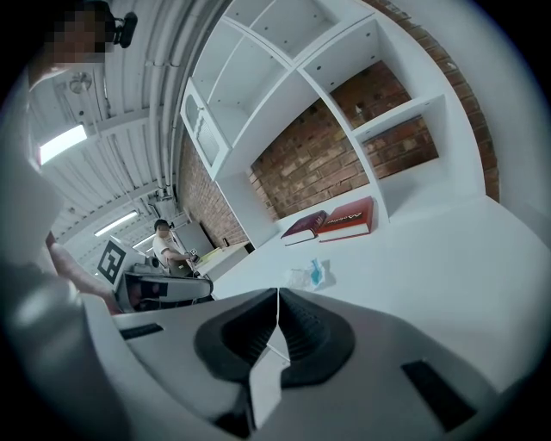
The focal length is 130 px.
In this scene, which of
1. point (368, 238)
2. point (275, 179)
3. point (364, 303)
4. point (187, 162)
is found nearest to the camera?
point (364, 303)

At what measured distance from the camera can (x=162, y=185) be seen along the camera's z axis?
2.214 metres

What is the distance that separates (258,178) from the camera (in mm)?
957

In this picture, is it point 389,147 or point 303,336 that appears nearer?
point 303,336

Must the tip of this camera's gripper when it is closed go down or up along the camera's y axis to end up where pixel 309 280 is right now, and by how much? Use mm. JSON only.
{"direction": "down", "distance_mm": 67}

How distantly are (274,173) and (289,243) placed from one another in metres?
0.511

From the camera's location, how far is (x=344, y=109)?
0.431m

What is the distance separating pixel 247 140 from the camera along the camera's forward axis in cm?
53.6

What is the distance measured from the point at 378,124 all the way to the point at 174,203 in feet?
14.971

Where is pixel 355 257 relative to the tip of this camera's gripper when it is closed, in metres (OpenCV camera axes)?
(0.185, 0.025, 0.159)

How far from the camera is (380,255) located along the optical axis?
22.2 centimetres

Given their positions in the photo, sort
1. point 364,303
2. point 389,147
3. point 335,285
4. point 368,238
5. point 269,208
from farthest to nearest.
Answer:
point 269,208 > point 389,147 > point 368,238 > point 335,285 > point 364,303

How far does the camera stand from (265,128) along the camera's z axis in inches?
20.04

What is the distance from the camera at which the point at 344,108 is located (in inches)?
16.89

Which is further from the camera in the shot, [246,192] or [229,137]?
[246,192]

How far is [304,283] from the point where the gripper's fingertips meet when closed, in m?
0.178

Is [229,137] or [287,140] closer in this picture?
[229,137]

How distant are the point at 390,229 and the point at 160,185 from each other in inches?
135.40

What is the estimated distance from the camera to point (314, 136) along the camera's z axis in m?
0.577

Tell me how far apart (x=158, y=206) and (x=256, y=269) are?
4.151 metres

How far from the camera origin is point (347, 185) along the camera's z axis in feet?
1.947

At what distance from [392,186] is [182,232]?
3.015m

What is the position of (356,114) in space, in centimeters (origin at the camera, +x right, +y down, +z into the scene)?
(34.3, -46.9, 41.3)

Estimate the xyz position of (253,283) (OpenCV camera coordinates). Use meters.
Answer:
(-0.078, 0.201, 0.404)

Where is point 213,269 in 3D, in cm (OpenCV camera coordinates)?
(-61.4, 44.3, 114.0)

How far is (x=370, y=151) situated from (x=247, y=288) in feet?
2.400

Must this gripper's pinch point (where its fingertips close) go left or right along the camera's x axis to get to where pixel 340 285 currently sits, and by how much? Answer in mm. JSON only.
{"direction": "right", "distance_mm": 126}
